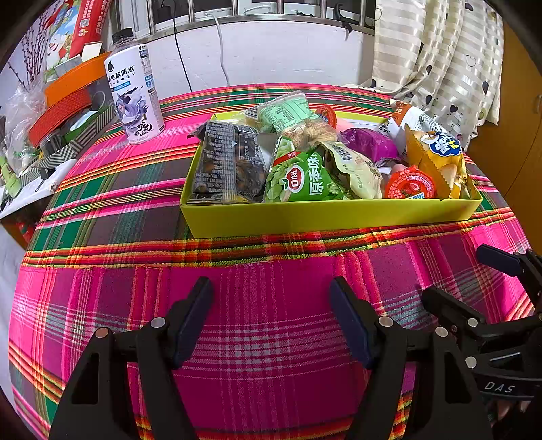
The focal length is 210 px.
the spot at pixel 220,100 depth estimate - 0.350 m
larger camera distance the spot at pixel 395,335 or the spot at pixel 434,292 - The spot at pixel 434,292
depth order the spot at pixel 340,270 vs the spot at pixel 98,181 - farther - The spot at pixel 98,181
